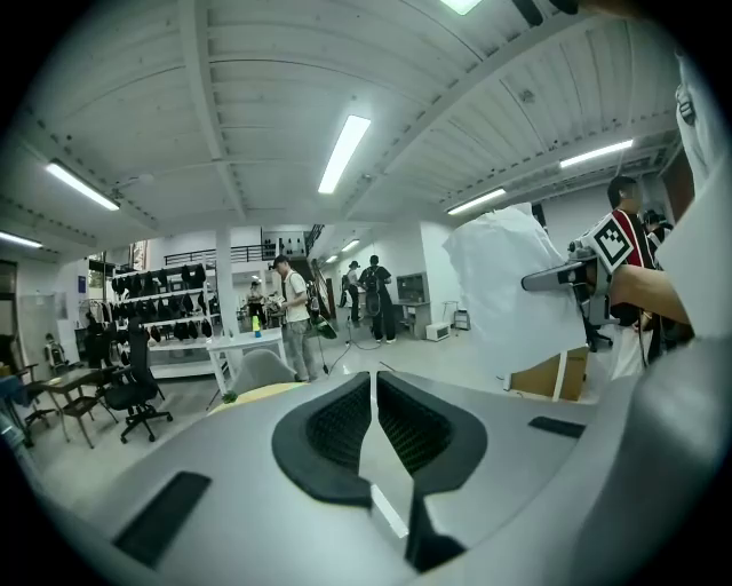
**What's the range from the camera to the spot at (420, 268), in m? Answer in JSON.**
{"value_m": 3.42}

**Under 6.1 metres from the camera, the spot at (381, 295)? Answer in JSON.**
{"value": true}

